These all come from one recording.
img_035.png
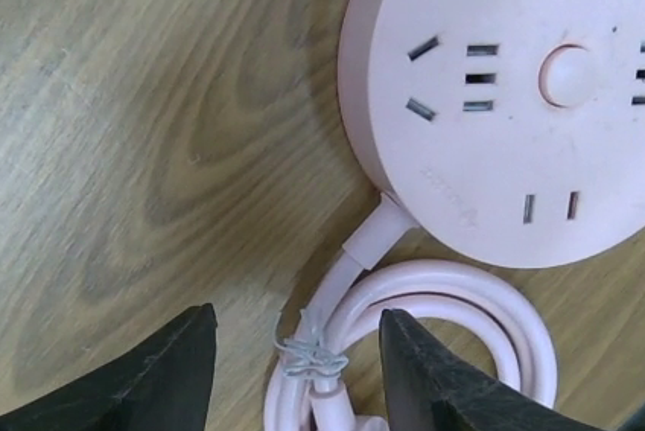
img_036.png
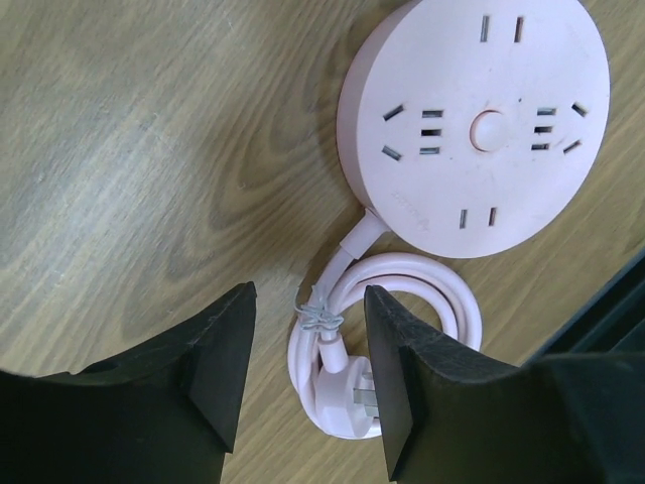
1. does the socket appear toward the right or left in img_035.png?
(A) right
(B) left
A
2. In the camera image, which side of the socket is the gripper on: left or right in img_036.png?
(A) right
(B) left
B
